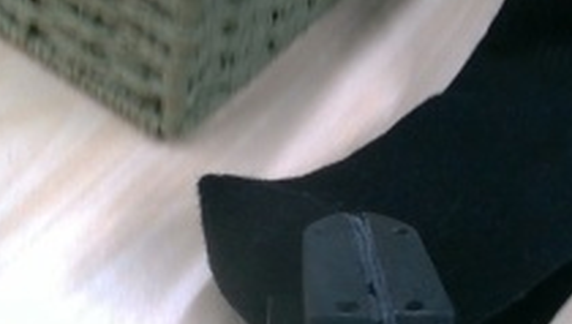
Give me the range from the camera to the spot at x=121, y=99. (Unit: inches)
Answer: 7.4
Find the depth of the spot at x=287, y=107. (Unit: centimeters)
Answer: 21.8
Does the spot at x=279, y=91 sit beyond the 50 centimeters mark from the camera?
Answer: no
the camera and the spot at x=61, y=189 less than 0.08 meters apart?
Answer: no
